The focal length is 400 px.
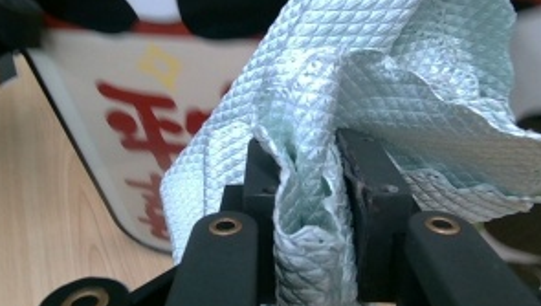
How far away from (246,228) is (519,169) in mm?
65

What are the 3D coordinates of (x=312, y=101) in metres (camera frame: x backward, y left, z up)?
(-0.082, -0.009, 0.011)

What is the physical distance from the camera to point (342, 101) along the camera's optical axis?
0.094m

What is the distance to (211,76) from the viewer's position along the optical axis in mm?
156

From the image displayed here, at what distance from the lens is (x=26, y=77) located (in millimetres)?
402

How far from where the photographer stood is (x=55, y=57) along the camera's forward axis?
0.583 ft

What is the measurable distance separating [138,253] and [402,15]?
0.241m

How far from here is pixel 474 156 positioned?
9.1 cm

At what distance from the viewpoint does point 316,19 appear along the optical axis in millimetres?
83

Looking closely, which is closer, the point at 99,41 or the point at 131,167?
the point at 99,41

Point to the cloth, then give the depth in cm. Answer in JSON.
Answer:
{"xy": [367, 79], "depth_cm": 8.8}

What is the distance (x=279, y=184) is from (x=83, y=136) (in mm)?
162

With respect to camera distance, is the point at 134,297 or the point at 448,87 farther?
the point at 448,87

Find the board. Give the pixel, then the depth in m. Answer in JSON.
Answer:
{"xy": [118, 107], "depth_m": 0.186}

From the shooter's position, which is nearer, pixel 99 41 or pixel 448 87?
pixel 448 87

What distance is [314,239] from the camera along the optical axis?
0.075 meters

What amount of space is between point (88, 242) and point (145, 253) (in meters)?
0.047

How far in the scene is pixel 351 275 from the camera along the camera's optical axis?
8.0 centimetres

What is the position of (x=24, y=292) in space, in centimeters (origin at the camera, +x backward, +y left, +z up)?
(-27.3, 16.7, -9.5)
